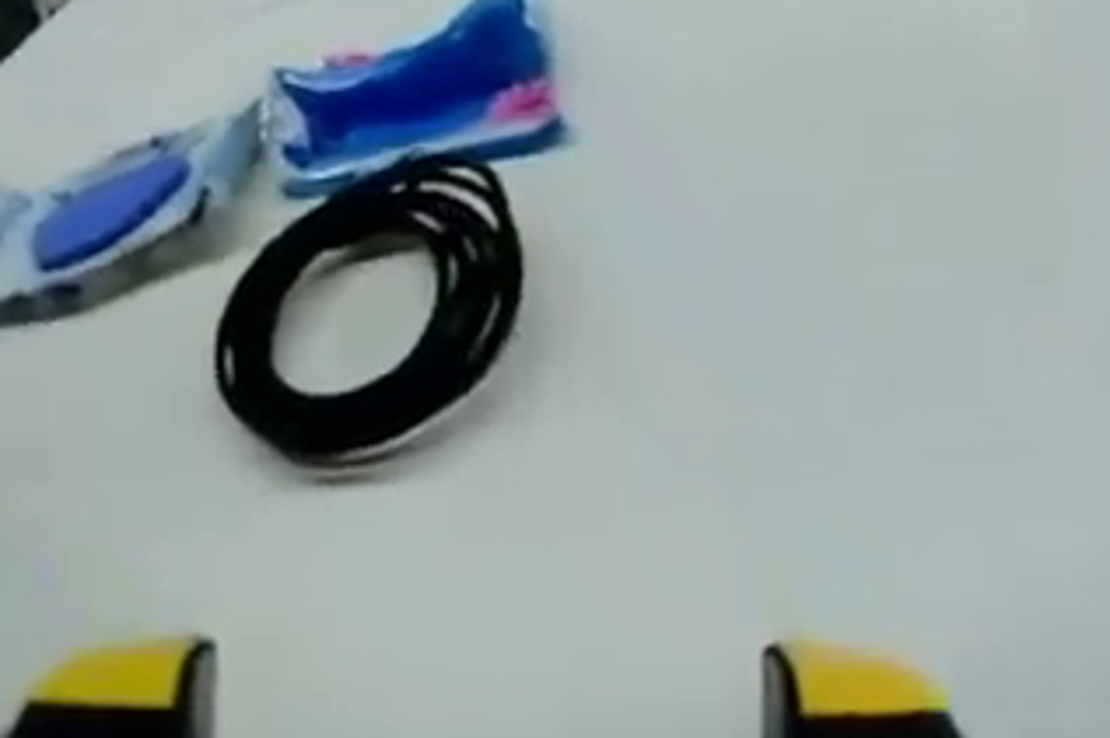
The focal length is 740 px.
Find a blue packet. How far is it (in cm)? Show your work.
Location: (418, 85)
Opposite edges: (268, 151), (551, 57)
Apparent span = √((551 − 268)² + (151 − 57)²) = 298 px
Physical span ≈ 13.3 cm
Distance from the camera = focal length × physical span / apparent span = 740 × 13.3 / 298 = 33.0 cm
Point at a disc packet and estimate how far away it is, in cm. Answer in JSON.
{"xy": [103, 229], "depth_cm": 32.9}
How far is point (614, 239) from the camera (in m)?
0.237
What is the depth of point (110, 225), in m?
0.328
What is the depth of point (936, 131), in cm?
22.6
